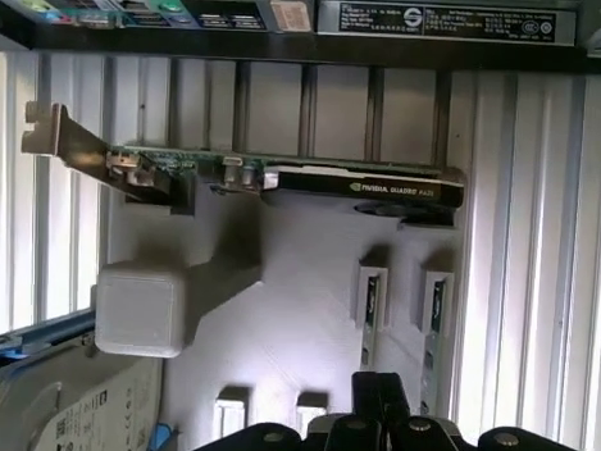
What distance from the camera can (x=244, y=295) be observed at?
0.30 m

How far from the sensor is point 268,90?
30.5 centimetres

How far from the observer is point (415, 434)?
103 millimetres

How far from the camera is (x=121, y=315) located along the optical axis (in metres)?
0.16

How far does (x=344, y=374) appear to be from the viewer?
0.967 feet

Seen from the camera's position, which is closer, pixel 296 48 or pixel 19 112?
pixel 296 48

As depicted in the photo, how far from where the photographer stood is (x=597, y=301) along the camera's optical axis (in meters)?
0.29

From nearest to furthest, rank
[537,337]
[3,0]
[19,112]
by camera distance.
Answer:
[3,0] → [537,337] → [19,112]

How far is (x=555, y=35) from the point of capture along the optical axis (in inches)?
10.70

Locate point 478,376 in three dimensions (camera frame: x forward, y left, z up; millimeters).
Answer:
(296, -109, -92)

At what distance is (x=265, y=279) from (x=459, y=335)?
12.1 centimetres

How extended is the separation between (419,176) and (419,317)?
3.68 inches

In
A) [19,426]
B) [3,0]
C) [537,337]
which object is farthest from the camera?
[537,337]

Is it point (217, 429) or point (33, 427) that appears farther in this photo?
point (217, 429)

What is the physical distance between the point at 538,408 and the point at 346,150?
0.20 meters

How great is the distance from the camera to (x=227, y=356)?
0.30 m

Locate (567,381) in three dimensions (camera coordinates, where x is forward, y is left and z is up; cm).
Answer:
(29.1, -16.3, -9.5)

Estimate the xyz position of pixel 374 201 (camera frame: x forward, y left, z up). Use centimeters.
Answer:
(22.4, -3.3, 1.0)

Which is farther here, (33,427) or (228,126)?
(228,126)

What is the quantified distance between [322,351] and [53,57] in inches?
9.43

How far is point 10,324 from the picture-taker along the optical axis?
12.75 inches

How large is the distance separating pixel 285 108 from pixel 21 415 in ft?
0.67

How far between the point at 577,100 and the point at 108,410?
30.3 centimetres
